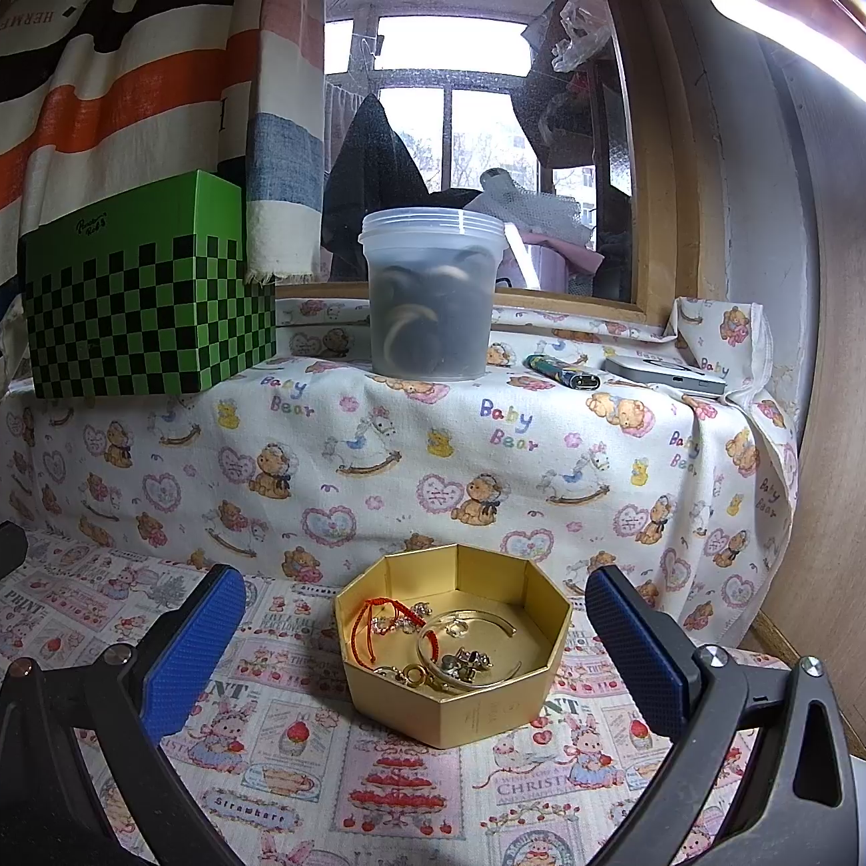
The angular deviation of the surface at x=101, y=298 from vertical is 4°.
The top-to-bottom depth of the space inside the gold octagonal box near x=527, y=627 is 3.7cm.
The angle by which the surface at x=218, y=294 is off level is 89°.
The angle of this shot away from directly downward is 74°.
